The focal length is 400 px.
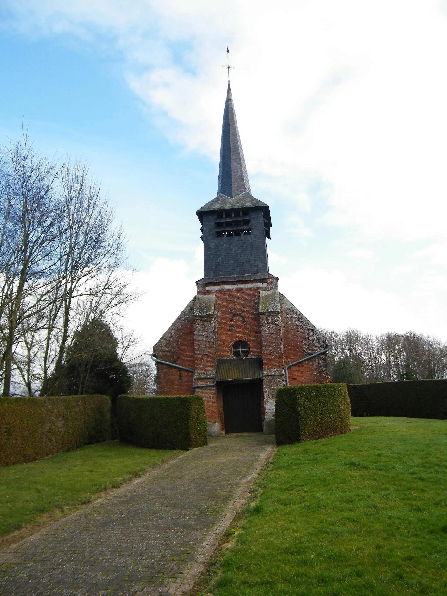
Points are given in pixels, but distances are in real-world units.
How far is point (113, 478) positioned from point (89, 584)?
4.97 m

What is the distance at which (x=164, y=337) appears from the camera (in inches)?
700

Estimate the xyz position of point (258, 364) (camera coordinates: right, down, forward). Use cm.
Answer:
(151, 282, 1683)

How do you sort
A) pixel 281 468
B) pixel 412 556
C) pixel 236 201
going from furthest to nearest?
pixel 236 201
pixel 281 468
pixel 412 556

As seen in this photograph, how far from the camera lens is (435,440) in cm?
955

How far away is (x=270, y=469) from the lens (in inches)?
341

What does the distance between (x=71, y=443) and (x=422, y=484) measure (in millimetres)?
11297

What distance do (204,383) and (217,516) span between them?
33.7 ft

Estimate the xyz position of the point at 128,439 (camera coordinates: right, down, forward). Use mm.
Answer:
(-3478, 5191, 14492)

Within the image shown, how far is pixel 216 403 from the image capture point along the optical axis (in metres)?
16.1

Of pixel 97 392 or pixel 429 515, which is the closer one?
pixel 429 515

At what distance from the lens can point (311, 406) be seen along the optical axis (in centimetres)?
1191

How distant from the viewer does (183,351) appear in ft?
57.3

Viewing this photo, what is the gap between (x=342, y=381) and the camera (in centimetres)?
3684

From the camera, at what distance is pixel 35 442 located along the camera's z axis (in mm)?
11523

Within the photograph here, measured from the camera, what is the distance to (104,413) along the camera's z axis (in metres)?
16.4

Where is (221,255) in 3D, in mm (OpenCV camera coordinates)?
(-109, -2027, 18766)

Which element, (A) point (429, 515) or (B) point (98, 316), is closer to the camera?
(A) point (429, 515)

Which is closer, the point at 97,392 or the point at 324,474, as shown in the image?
the point at 324,474

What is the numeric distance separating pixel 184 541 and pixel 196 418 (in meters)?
8.03

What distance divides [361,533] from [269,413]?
11207 mm

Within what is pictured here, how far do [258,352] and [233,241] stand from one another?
5462mm

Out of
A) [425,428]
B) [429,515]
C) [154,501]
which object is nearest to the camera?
[429,515]
